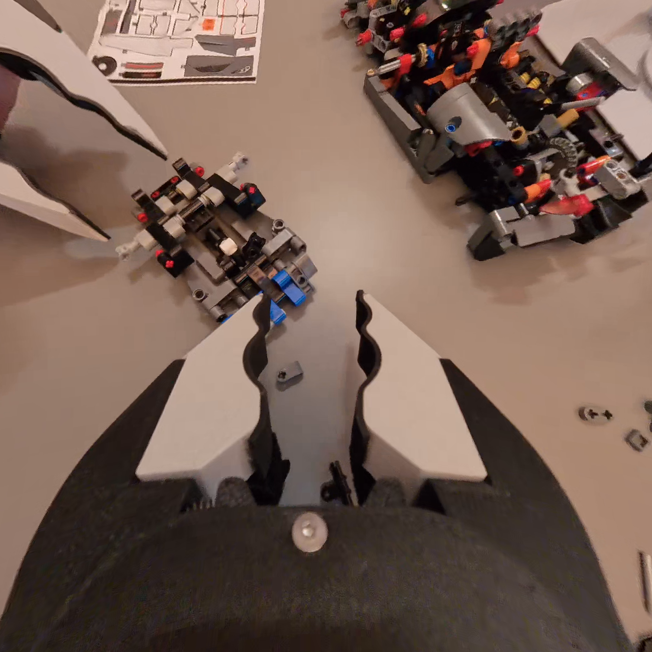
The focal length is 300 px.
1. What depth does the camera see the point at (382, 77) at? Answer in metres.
It's about 0.223 m away.
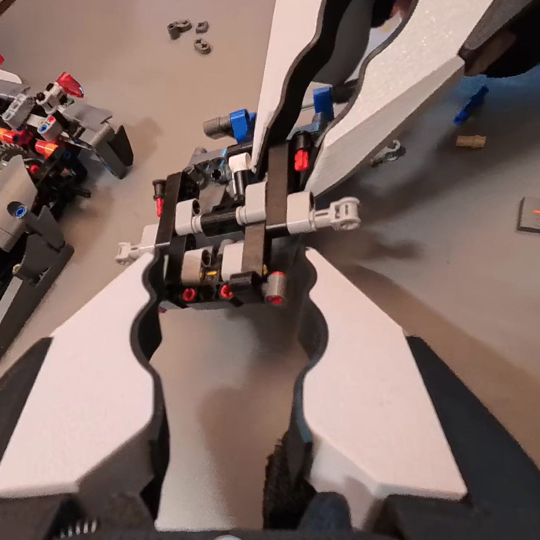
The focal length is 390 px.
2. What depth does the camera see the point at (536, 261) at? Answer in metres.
It's about 0.178 m away.
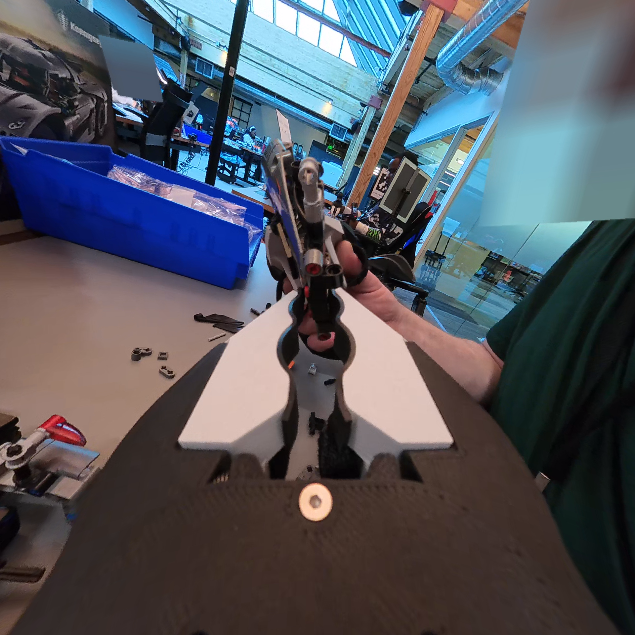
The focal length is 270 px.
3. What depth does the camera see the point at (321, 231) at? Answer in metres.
It's about 0.113 m away.
